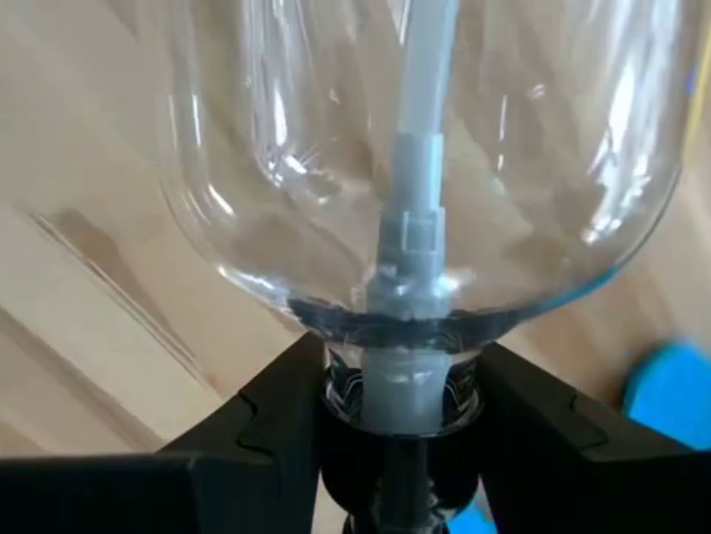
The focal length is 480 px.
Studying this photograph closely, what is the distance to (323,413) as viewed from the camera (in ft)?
0.273

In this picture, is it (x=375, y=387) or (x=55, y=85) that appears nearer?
(x=375, y=387)

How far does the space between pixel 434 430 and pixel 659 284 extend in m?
0.304

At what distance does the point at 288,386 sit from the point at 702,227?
333 mm

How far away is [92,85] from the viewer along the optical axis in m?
0.211

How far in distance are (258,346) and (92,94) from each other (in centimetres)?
14.9

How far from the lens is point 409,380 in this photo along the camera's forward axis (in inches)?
3.02

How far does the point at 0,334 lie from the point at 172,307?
84 mm

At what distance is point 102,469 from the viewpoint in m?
0.035

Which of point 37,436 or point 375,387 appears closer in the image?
point 375,387

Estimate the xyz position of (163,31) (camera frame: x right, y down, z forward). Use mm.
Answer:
(-85, -104, 209)

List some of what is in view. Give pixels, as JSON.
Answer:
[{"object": "clear plastic bottle", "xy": [433, 149]}]

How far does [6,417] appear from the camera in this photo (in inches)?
9.93

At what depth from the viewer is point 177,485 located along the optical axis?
35 mm

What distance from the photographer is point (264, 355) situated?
27.1 cm

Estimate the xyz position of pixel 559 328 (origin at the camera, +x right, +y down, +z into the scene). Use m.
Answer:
(0.132, 0.040, 0.310)

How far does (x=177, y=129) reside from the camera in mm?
226

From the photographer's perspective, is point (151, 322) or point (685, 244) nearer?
point (151, 322)
